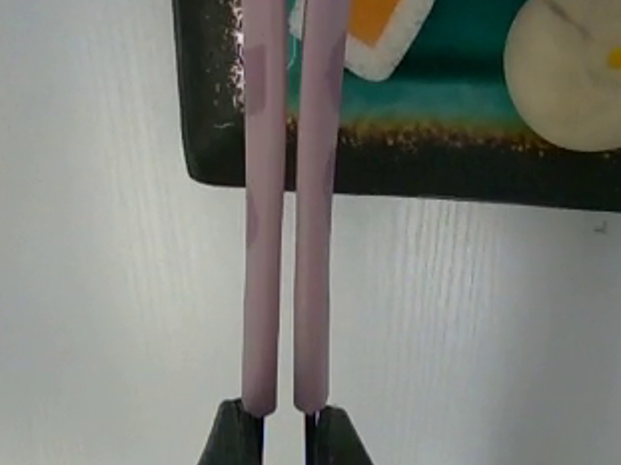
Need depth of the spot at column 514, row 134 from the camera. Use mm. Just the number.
280
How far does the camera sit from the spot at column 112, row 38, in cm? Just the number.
31.2
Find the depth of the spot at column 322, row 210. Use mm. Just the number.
143
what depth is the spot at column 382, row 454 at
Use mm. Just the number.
360
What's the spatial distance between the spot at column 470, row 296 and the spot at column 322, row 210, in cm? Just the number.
19.5
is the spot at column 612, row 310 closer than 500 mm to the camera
Yes.
